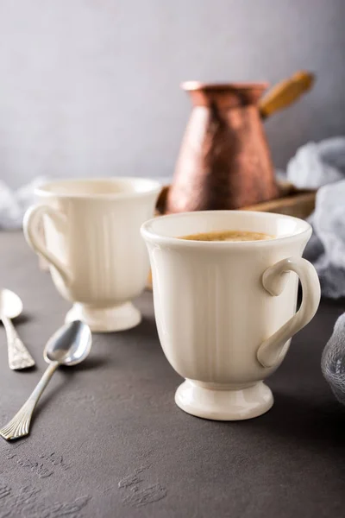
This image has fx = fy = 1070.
the copper coffee pot located at (229, 146) behind the spoon bowl located at (69, 344) (depth): 0.145 m.
the white ceramic cup located at (228, 306) or the spot at (207, 198) nearer camera: The white ceramic cup located at (228, 306).
farther from viewpoint the spot at (299, 397) vs the spot at (71, 228): The spot at (71, 228).
the cup handle located at (304, 312) depth estimate: 0.523 m.
the spoon bowl located at (69, 344) to the cup handle located at (304, 312) straight line: 0.166 m.
depth to the spot at (101, 161): 1.074 m.
